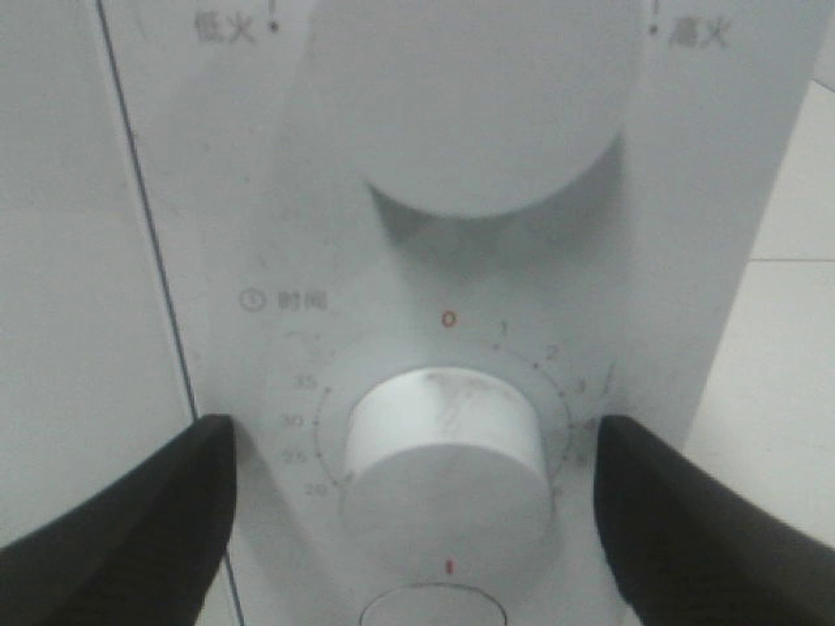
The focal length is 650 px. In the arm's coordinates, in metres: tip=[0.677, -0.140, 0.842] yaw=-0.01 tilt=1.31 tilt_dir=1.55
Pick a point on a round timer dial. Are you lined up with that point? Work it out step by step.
Round timer dial: at (444, 450)
Where the gripper would land if lowered vertically: (419, 456)
Offset right in the image ≈ 0.003 m
Offset up in the image ≈ -0.011 m
Image right, in the arm's axes = (cos(yaw), sin(yaw)) = (cos(-0.01), sin(-0.01)) = (1.000, -0.010)
Image up, in the arm's axes = (-sin(yaw), cos(yaw)) = (0.010, 1.000)
Move = offset right · image right + offset up · image up = 0.003 · (1.000, -0.010) + (-0.011) · (0.010, 1.000) = (0.003, -0.011) m
Target = tip + move = (0.677, -0.140) + (0.003, -0.011) = (0.680, -0.151) m
Distance to move = √(0.003² + (-0.011)²) = 0.011 m
Lined up (within 0.02 m)? 0.011 < 0.02, so yes
